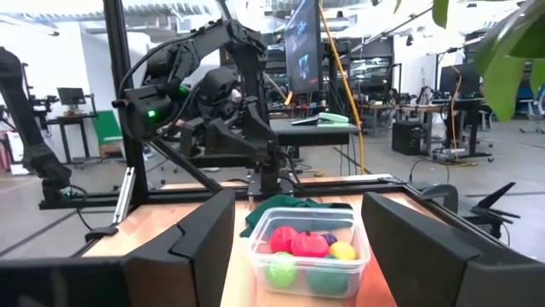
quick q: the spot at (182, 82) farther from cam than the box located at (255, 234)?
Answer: Yes
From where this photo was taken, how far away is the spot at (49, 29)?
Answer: 434.6 centimeters
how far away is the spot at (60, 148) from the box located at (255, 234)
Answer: 542.3 centimeters
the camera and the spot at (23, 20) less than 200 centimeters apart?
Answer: No
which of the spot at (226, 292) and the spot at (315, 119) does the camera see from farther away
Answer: The spot at (315, 119)
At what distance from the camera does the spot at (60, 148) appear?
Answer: 458.7 centimeters
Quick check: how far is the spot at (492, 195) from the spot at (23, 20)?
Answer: 612.9 centimeters
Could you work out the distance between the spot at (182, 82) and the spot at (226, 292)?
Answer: 35.2 centimeters
